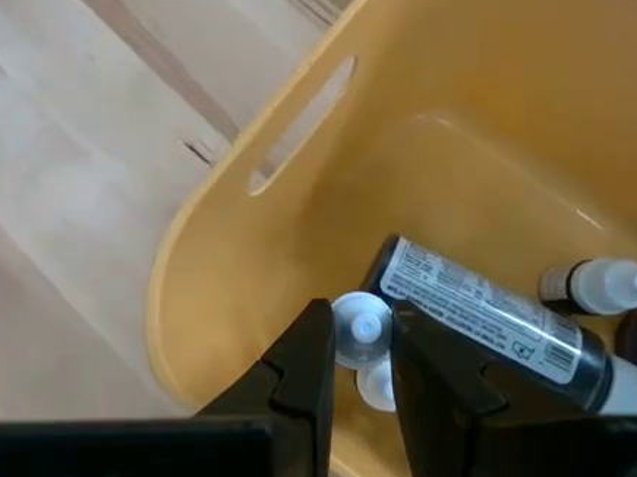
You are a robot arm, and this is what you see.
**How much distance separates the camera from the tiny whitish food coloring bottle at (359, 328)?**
9.7 cm

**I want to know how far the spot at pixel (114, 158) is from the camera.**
19.1 cm

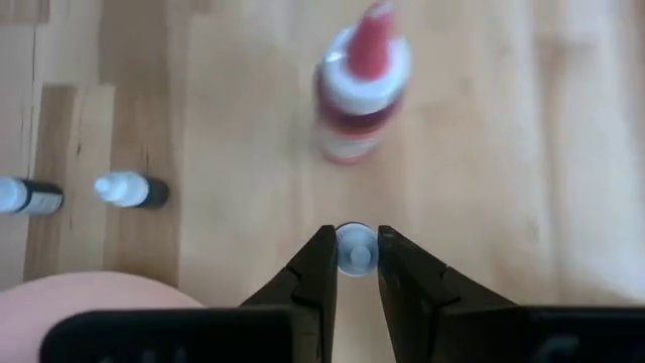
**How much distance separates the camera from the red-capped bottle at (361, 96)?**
10.7 cm

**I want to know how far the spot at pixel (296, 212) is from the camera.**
19.3 cm

